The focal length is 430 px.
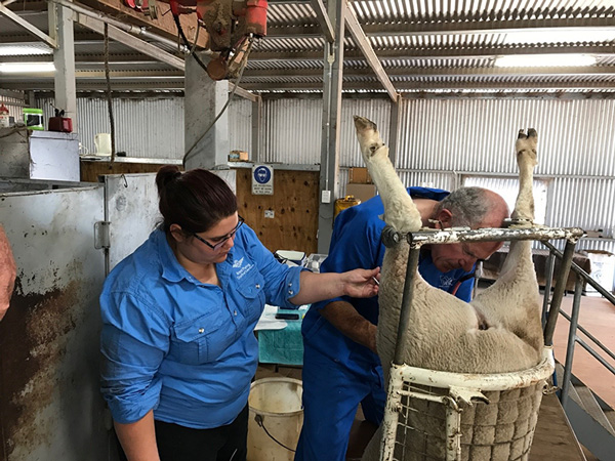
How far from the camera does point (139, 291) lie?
1.42 meters

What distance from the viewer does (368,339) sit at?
67.9 inches

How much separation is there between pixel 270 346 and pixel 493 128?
30.9 feet

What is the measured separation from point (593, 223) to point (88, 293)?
11.5 meters

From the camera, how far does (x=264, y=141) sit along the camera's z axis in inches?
485

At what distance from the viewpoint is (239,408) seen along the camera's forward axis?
188 cm

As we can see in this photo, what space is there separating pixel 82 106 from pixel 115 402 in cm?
1441

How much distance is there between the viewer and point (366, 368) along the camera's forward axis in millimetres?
2004

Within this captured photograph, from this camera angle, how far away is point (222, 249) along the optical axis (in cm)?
158

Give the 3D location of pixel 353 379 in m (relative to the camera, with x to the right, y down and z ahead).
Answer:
(0.21, 0.70, 2.00)

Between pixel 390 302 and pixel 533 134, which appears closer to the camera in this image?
pixel 390 302

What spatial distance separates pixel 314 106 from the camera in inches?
466

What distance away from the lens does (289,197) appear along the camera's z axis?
20.8ft

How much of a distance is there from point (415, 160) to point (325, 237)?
6938 millimetres

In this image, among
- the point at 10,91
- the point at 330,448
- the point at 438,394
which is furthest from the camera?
the point at 10,91

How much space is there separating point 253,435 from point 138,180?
5.87 feet

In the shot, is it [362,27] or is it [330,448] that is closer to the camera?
[330,448]

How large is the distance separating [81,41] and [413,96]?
7.60 metres

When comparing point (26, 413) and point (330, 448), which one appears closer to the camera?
point (26, 413)

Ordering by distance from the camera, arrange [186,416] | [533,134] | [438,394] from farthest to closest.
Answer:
1. [186,416]
2. [533,134]
3. [438,394]

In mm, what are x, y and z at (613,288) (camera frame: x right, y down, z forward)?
(6951, 1316, 9727)

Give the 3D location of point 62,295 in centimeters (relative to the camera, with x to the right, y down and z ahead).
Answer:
(-91, 24, 159)

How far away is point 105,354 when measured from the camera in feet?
4.68
